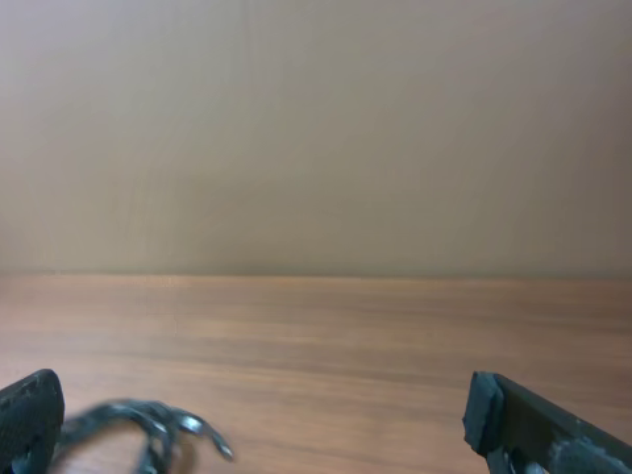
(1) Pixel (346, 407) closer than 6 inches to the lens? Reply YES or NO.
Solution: NO.
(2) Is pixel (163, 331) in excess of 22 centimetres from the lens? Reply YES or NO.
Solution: YES.
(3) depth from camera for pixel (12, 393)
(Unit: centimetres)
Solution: 7
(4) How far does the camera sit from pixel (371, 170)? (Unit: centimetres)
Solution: 61
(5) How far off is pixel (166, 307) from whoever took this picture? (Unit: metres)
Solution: 0.61
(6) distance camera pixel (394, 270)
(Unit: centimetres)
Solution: 65
